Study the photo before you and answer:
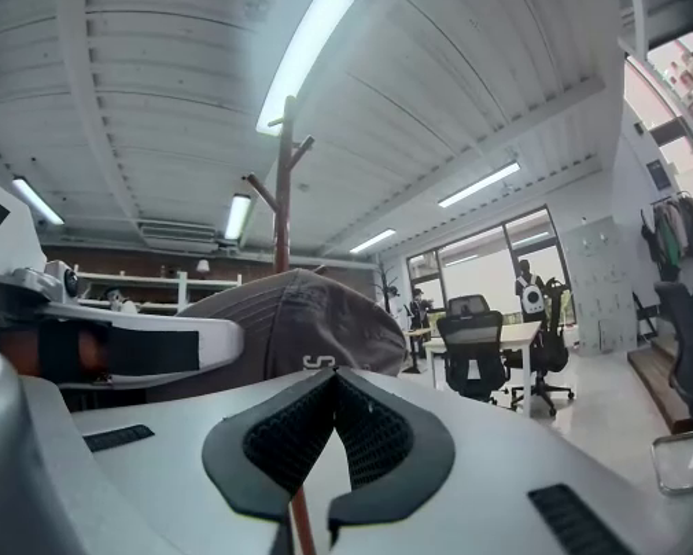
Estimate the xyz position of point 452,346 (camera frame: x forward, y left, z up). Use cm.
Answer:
(150.2, -83.0, -54.5)

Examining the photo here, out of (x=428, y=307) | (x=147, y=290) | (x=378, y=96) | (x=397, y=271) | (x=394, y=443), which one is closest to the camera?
(x=394, y=443)

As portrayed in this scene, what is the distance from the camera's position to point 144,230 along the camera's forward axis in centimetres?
236.4

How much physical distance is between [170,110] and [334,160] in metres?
1.698

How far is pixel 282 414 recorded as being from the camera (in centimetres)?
7.0

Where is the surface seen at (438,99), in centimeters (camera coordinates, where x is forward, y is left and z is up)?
(141.0, -84.0, 156.4)

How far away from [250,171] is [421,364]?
406.6 centimetres

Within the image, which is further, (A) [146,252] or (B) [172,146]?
(A) [146,252]

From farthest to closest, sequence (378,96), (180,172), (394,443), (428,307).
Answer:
(428,307)
(180,172)
(378,96)
(394,443)

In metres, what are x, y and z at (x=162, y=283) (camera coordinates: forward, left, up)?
(2.617, 2.933, -0.122)

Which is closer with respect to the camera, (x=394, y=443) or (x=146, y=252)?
(x=394, y=443)

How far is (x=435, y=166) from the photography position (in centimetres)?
234.2

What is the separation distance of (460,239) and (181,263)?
17.415ft

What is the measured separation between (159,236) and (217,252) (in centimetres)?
104.8

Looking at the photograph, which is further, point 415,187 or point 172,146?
point 415,187

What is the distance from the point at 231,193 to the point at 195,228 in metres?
1.049

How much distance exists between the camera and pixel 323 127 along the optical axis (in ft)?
5.468

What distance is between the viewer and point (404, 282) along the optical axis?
4.699 m

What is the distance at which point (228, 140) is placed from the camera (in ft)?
5.213

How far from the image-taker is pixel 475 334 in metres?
1.382

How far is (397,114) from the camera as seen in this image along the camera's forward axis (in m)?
1.589

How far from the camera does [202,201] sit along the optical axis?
2397 millimetres

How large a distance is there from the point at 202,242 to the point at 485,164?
4.342m
